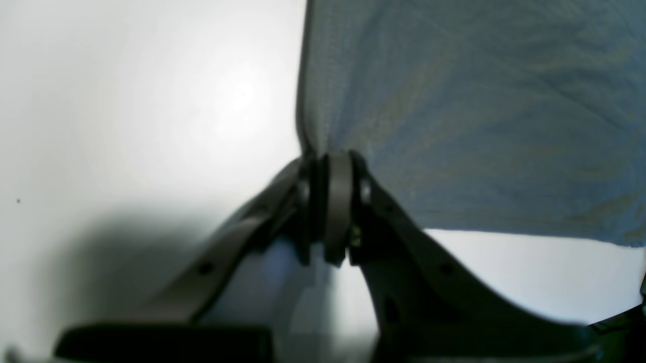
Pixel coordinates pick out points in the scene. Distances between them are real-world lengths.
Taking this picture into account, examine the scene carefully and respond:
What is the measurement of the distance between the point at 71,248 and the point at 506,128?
8.98 inches

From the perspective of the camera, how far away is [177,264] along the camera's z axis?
0.122 m

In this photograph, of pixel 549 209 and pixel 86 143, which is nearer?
pixel 86 143

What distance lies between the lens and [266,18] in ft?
0.418

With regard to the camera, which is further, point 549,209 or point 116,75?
point 549,209

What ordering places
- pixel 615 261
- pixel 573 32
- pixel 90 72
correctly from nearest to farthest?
1. pixel 90 72
2. pixel 573 32
3. pixel 615 261

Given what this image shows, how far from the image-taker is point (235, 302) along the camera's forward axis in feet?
0.202

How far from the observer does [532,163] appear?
0.174 meters

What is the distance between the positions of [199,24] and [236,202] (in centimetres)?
8.0

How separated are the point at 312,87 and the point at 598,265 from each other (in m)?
0.290

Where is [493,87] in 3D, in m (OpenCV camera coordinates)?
(0.098, -0.057, 0.162)

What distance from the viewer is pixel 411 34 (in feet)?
0.462

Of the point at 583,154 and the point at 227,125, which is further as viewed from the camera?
the point at 583,154

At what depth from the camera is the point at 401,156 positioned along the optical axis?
145 millimetres

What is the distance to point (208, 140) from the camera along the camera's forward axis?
4.84 inches

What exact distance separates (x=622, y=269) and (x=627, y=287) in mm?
26

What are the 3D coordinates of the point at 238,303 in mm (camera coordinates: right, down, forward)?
(-21, 28, 64)

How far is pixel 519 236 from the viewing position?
196 millimetres

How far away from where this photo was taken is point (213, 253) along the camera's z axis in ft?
0.214

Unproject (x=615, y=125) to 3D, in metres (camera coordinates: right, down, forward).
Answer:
(0.210, -0.043, 0.197)

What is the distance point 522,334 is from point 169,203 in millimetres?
127

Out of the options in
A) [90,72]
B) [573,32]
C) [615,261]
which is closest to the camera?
[90,72]

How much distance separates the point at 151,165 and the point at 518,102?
20.4cm
